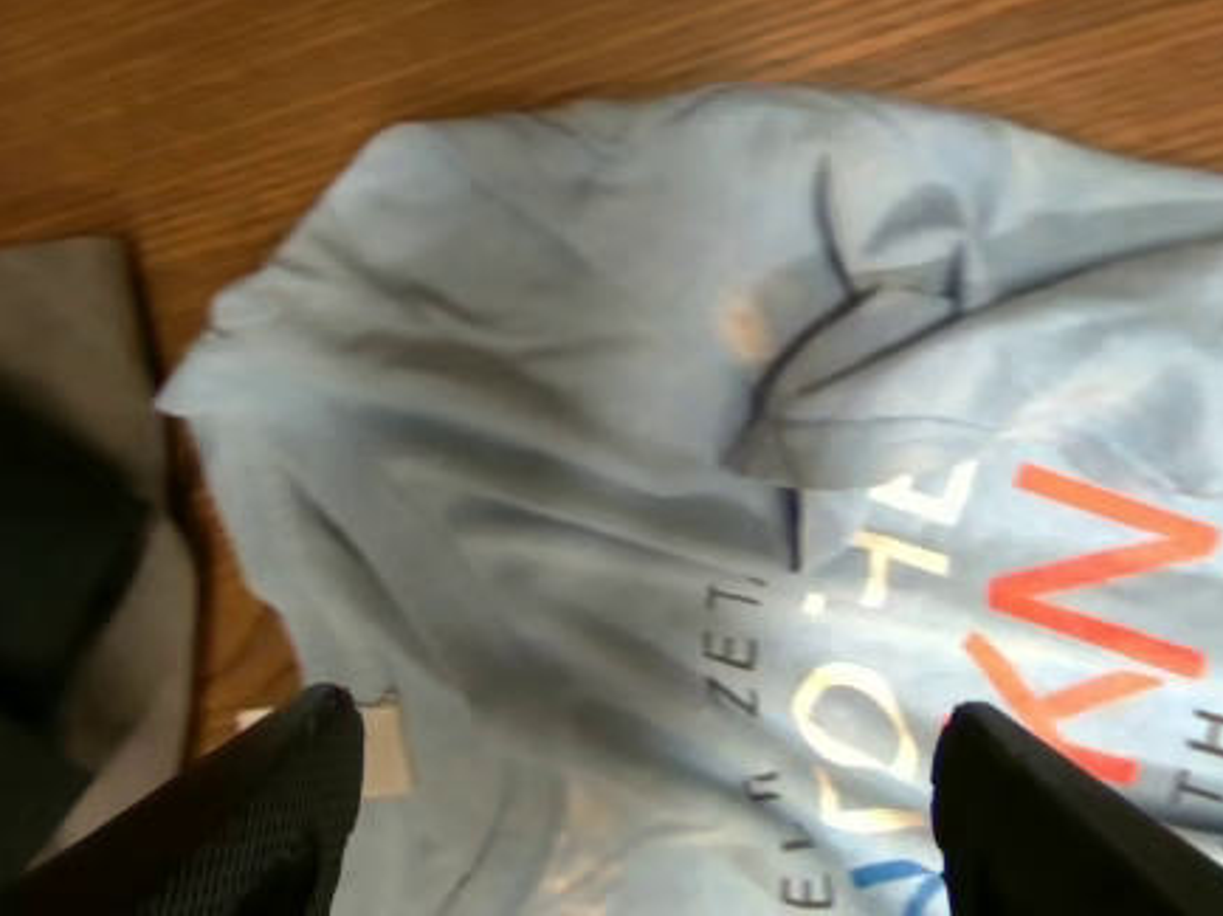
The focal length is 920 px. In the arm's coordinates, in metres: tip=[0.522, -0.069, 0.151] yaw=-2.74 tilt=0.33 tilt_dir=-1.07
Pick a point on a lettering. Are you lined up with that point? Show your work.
Lettering: pixel (1187, 539)
Spot straight below the gripper: (670, 464)
Offset right in the image ≈ 0.140 m
Offset up in the image ≈ -0.018 m
Image right, in the arm's axes = (cos(yaw), sin(yaw)) = (cos(-2.74), sin(-2.74)) = (-0.920, -0.391)
Image up, in the arm's axes = (-sin(yaw), cos(yaw)) = (0.391, -0.920)
Move = offset right × image right + offset up × image up = 0.140 × (-0.920, -0.391) + (-0.018) × (0.391, -0.920) = (-0.136, -0.038) m
Goal = tip + move = (0.522, -0.069) + (-0.136, -0.038) = (0.386, -0.107) m
Distance to move = √((-0.136)² + (-0.038)²) = 0.141 m
Lined up (within 0.02 m)? 0.141 ≥ 0.02, so no
